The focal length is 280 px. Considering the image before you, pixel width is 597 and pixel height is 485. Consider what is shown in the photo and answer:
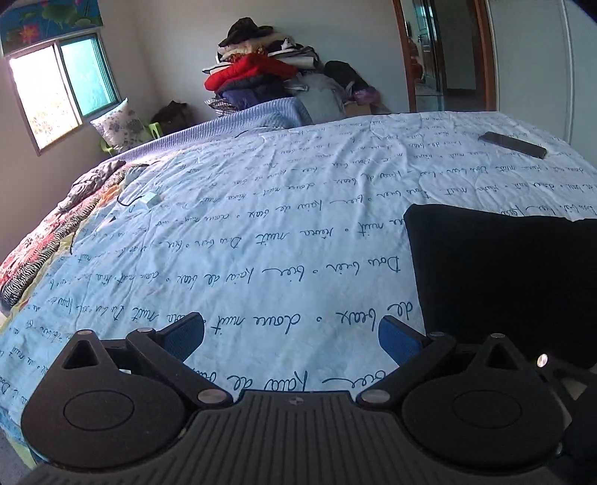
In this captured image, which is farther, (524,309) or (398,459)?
(524,309)

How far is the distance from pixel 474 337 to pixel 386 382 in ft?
0.554

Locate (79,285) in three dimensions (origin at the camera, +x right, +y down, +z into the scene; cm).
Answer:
(-38.0, 6.5, 38.3)

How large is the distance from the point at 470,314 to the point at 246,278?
23.4 centimetres

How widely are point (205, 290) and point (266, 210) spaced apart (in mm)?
163

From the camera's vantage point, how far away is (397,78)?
2.061m

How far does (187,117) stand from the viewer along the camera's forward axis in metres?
2.421

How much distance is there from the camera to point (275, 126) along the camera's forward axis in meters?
1.035

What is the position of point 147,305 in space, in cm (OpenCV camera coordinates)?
(-18.5, 7.1, 31.3)

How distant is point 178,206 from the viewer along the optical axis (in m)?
0.514

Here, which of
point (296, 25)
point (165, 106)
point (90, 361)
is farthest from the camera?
point (165, 106)

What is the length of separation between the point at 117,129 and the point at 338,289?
240.4cm

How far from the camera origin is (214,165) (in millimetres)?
665

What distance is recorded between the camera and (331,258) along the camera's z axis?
310mm

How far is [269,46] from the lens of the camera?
1782 millimetres

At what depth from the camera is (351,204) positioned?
38.2cm

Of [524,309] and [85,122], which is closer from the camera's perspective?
[524,309]
